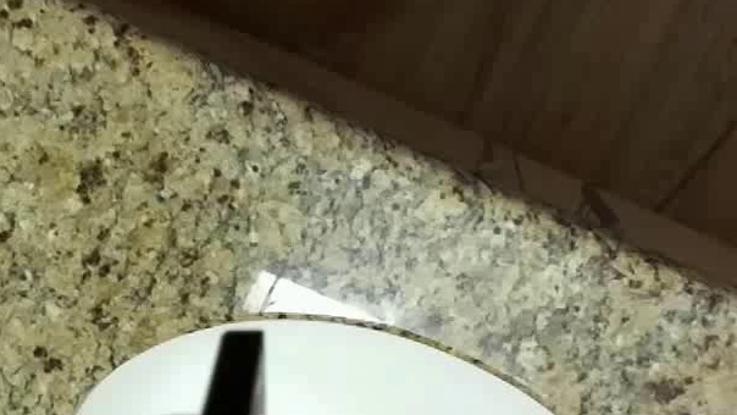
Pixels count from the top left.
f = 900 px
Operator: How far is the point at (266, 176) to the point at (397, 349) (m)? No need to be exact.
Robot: 0.13 m
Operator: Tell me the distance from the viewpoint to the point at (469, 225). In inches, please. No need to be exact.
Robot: 20 in
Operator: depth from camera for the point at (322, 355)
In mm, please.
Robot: 523 mm
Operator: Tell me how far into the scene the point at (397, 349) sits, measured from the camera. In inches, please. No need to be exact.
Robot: 20 in
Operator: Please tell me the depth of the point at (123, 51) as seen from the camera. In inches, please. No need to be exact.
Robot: 20 in
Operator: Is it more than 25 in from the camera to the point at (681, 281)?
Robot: no
